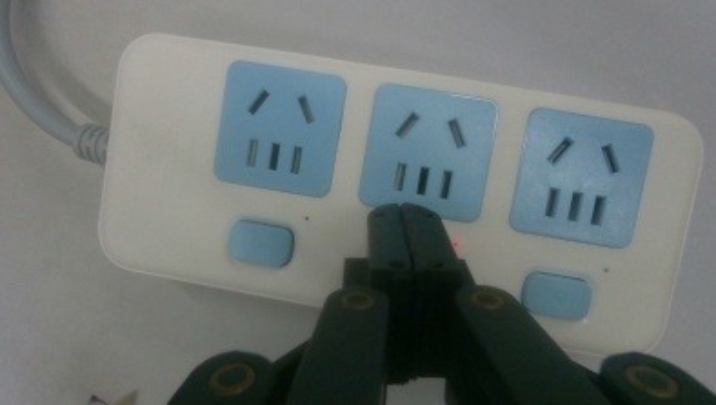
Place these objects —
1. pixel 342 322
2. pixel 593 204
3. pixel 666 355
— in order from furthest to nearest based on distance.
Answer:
pixel 666 355, pixel 593 204, pixel 342 322

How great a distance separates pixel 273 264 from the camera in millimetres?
111

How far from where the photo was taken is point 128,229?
115 mm

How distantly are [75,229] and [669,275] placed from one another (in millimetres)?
194

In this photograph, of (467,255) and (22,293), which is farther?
(22,293)

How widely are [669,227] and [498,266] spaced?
0.047 m

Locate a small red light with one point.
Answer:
(457,244)

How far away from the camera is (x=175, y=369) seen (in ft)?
0.482

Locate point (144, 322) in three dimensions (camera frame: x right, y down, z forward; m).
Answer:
(-0.079, 0.045, 0.147)

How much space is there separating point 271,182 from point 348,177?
21mm

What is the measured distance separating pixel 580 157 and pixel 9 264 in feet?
0.652

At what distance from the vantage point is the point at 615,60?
13.3 cm

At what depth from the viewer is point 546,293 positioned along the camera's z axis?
10.6 centimetres

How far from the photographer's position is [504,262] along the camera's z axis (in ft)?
0.352

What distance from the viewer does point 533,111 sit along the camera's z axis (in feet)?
0.344

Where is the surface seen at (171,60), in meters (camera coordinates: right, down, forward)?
(-0.053, -0.040, 0.112)

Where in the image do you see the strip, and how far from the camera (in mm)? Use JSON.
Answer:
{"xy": [171, 227], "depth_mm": 114}

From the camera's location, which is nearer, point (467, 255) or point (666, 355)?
point (467, 255)

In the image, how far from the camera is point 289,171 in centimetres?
11.1
